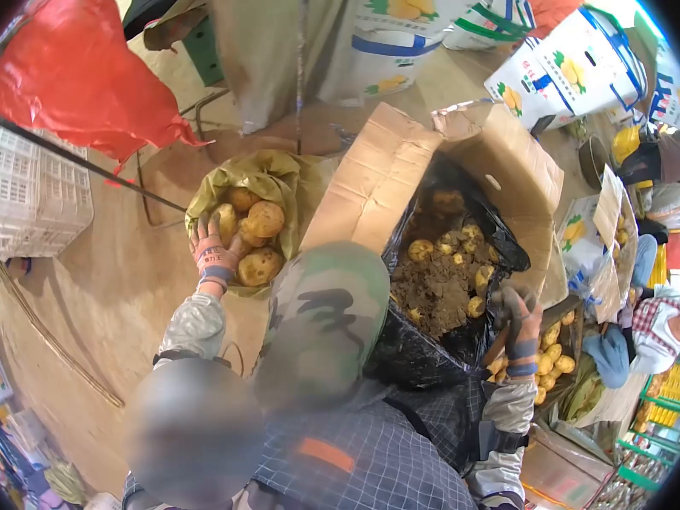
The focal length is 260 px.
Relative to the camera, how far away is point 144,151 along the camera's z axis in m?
0.690

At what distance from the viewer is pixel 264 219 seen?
546mm

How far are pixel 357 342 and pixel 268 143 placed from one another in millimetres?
686

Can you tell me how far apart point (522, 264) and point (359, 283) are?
0.526 meters

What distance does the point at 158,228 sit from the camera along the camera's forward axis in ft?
2.265

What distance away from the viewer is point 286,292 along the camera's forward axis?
33.0 cm

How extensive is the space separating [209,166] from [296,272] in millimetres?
618

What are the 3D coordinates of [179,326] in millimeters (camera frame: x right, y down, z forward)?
(-270, 120, 370)

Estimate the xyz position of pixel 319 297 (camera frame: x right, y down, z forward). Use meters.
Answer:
(-0.023, 0.048, 0.294)

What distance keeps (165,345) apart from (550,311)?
45.31 inches

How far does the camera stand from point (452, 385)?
0.472 m

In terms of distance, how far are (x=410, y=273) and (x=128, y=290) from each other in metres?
0.884

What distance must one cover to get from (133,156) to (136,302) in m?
0.521

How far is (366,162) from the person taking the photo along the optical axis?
17.07 inches

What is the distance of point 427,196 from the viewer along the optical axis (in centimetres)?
67.5

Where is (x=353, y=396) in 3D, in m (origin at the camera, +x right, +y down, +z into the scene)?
(0.022, 0.227, 0.379)

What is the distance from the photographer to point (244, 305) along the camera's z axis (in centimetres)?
67.7

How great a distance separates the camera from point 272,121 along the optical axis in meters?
0.681
